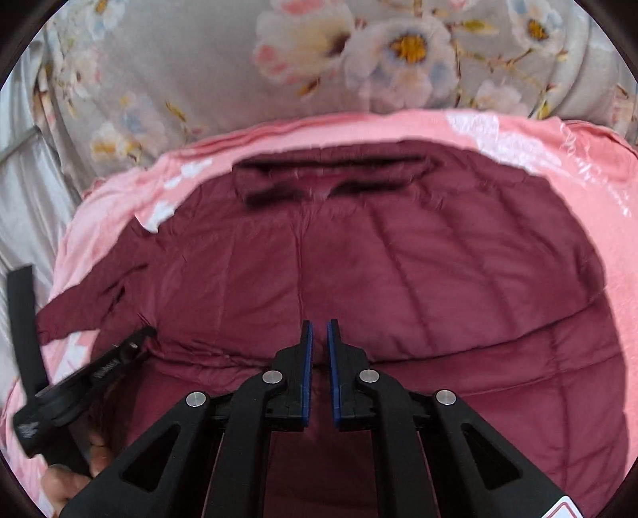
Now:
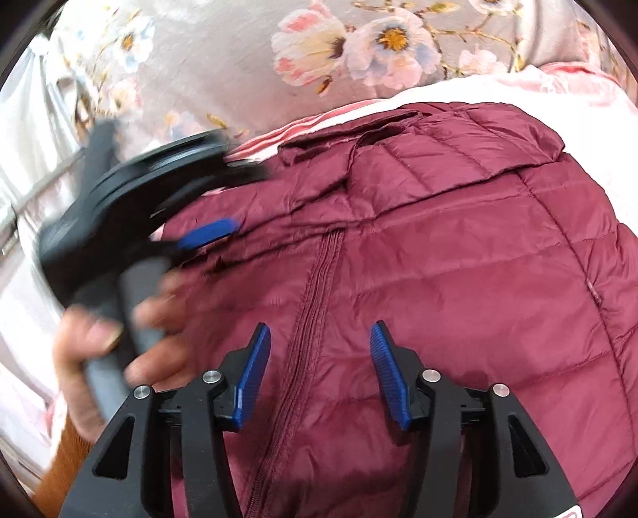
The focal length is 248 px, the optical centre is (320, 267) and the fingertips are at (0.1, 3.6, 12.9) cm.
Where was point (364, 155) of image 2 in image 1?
[340, 222]
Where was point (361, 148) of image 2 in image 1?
[338, 201]
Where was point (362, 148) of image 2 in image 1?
[339, 203]
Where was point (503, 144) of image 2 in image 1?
[541, 268]
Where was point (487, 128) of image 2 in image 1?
[523, 231]
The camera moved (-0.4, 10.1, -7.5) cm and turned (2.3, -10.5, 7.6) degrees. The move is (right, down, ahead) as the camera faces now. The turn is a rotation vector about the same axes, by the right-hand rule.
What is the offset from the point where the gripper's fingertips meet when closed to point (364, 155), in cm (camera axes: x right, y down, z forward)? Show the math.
Match in image 1: (340, 222)
Lens distortion: too large to triangulate
Depth: about 27.2 cm
Right of the camera: about 5.2 cm
Down from the camera: about -13.4 cm
Offset = (right, down, depth) - fingertips = (5.2, -13.4, 27.2) - (0.1, 3.6, 12.9) = (5.1, -17.0, 14.3) cm
Between the fingers? no
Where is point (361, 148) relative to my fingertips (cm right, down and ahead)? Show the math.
Match in image 1: (338, 201)
Lens distortion: too large to triangulate
Depth: about 29.1 cm
Right of the camera: about 5.3 cm
Down from the camera: about -15.3 cm
Offset = (right, down, depth) - fingertips = (5.3, -15.3, 29.1) - (0.1, 3.6, 12.9) = (5.2, -18.9, 16.2) cm
Between the fingers? no
